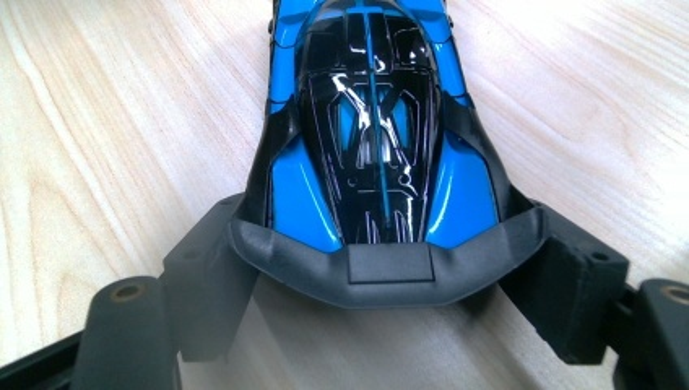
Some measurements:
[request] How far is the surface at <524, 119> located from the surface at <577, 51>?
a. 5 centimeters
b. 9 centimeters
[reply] a. 5 centimeters
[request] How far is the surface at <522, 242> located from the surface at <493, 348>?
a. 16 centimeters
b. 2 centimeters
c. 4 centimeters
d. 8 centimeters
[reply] c. 4 centimeters
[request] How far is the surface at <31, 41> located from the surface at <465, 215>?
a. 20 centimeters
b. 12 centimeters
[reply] a. 20 centimeters
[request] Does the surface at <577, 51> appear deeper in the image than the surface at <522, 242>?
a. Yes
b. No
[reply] a. Yes
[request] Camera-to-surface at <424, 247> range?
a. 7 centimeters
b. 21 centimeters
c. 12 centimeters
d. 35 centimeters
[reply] a. 7 centimeters
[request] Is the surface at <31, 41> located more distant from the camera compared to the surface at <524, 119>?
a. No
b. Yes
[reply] b. Yes
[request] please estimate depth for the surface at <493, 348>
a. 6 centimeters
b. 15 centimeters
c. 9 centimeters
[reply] c. 9 centimeters
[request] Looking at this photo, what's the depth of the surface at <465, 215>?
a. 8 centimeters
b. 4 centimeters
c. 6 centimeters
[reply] a. 8 centimeters
